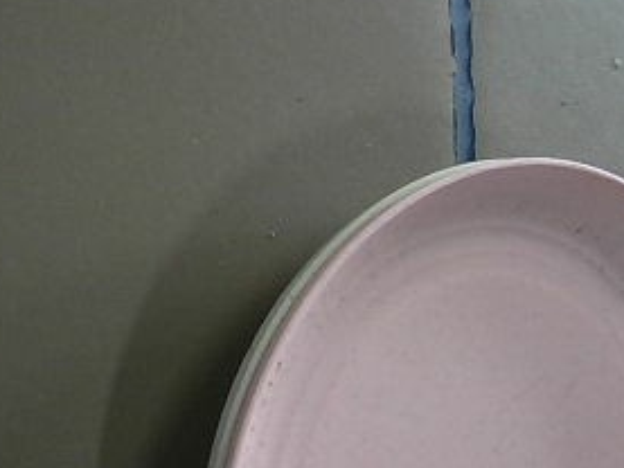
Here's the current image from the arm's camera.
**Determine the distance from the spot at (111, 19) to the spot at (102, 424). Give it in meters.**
0.117 m

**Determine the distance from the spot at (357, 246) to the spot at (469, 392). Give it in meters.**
0.088 m

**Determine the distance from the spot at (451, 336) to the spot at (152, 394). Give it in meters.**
0.103 m

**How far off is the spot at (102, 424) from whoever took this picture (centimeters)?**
30.2 cm

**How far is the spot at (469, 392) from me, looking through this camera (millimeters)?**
358 mm

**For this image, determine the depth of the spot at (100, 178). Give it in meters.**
0.300 m

